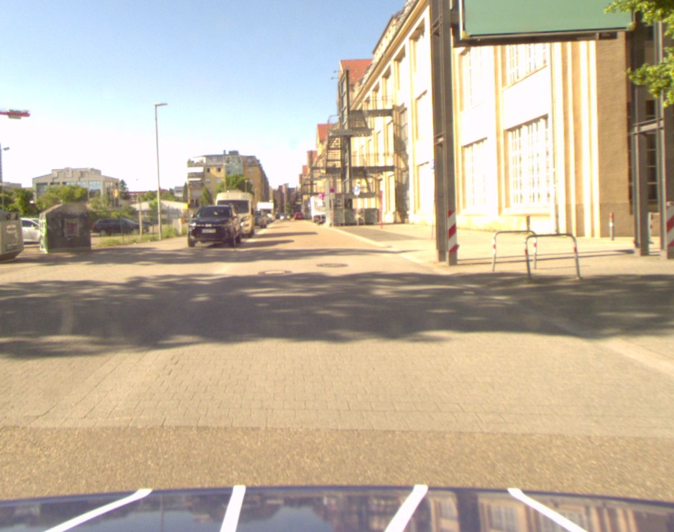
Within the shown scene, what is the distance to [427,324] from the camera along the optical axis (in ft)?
26.1

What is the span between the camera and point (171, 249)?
19.7m

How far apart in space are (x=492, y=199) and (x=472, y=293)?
17.1 metres

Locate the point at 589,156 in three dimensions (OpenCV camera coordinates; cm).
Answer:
(823, -382, 1980)

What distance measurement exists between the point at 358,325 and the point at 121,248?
15611mm

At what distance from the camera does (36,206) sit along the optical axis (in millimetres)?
70017

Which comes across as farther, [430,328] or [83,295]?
[83,295]

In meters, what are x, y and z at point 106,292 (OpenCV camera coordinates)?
(-4.57, 0.52, 9.97)

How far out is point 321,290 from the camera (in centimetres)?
1068

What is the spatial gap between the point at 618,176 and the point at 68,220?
62.5ft

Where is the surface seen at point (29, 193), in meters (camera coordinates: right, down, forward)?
(-40.28, -9.29, 63.32)

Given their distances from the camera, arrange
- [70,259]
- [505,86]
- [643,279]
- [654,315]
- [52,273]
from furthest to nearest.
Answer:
[505,86], [70,259], [52,273], [643,279], [654,315]

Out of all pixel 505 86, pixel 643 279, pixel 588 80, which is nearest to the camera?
pixel 643 279

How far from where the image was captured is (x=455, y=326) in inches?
314

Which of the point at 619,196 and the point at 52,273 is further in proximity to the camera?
the point at 619,196

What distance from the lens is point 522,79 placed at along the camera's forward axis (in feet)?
80.1

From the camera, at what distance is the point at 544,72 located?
71.9 feet

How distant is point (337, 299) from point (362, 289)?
134 cm

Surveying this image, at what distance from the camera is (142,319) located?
303 inches

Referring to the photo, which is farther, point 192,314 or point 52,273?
point 52,273

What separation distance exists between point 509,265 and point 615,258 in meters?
2.81

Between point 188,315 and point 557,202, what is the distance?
16.3m

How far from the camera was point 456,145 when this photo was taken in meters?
31.8
